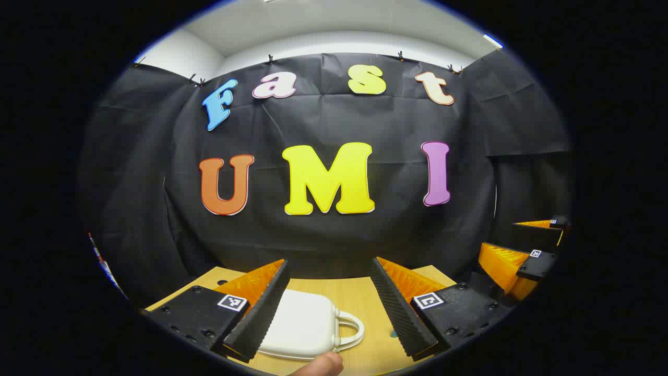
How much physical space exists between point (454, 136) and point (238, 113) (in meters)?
1.00

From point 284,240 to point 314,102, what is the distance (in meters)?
0.64

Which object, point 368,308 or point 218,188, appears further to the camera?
point 218,188

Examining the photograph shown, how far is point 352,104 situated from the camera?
595mm

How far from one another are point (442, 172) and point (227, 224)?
3.114 ft

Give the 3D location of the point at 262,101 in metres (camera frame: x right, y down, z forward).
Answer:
(-0.311, -0.441, 0.584)

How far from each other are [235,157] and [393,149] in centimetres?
63.8

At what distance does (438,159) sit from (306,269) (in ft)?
2.52

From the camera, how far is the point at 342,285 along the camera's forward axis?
21.27 inches

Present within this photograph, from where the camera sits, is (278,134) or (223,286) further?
(278,134)

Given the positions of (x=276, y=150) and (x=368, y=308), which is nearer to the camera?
(x=368, y=308)

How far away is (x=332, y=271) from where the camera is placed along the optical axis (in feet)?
2.00

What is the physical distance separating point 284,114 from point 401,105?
504 mm

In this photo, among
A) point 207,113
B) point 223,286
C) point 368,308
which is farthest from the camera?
point 207,113

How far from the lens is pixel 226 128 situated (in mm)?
584

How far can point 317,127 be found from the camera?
1.935ft

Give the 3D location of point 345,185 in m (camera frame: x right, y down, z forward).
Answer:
(0.046, -0.018, 0.593)

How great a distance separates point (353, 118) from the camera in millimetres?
594

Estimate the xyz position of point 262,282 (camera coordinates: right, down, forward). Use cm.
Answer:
(-4.9, 7.2, 9.0)

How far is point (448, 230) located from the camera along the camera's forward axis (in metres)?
0.60

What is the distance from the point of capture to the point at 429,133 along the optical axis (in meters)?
0.60

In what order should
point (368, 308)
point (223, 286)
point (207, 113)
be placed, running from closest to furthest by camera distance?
point (223, 286)
point (368, 308)
point (207, 113)

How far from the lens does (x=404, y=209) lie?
60.4cm
